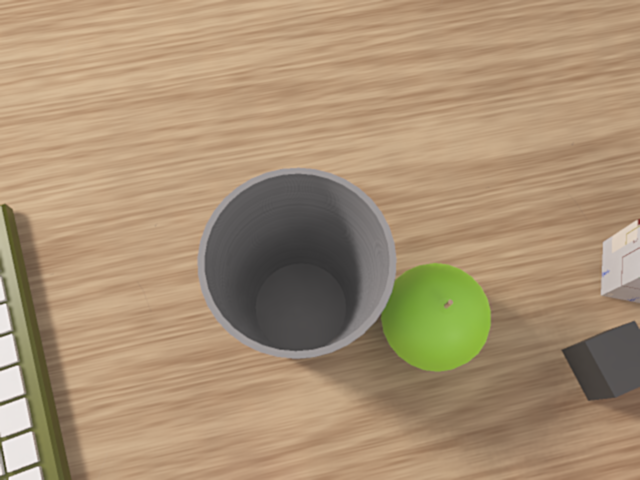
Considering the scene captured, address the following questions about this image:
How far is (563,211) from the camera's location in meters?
0.381

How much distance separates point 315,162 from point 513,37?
17.8 cm

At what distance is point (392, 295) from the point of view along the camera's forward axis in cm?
31.9

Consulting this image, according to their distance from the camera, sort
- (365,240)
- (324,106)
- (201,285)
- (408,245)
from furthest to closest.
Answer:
(324,106) → (408,245) → (365,240) → (201,285)

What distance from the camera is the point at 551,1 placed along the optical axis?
0.435m

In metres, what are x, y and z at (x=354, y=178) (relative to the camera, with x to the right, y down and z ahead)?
(0.023, -0.041, 0.386)

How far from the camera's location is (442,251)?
0.371 metres

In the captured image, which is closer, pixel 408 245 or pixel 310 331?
pixel 310 331

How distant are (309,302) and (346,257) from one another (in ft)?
0.157

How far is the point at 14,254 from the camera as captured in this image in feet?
1.156

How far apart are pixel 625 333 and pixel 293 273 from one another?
0.637 feet

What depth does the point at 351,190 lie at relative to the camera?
0.871 ft

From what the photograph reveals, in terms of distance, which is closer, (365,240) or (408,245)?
(365,240)

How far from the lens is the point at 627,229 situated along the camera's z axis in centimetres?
34.4

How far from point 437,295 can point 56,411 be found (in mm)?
227

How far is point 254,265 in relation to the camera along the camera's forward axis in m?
0.329

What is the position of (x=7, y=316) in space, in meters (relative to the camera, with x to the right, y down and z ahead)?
(-0.182, 0.045, 0.336)
